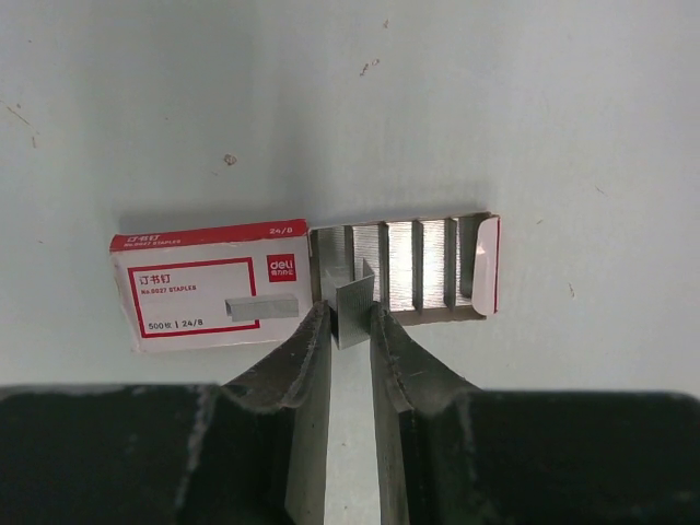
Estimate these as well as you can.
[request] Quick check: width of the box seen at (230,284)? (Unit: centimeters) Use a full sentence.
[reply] The width of the box seen at (230,284) is 4.2 cm.
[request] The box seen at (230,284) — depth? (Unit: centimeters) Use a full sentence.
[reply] The depth of the box seen at (230,284) is 15.0 cm.
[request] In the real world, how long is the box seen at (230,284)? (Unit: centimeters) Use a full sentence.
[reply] Judging from the image, the box seen at (230,284) is about 6.6 cm long.
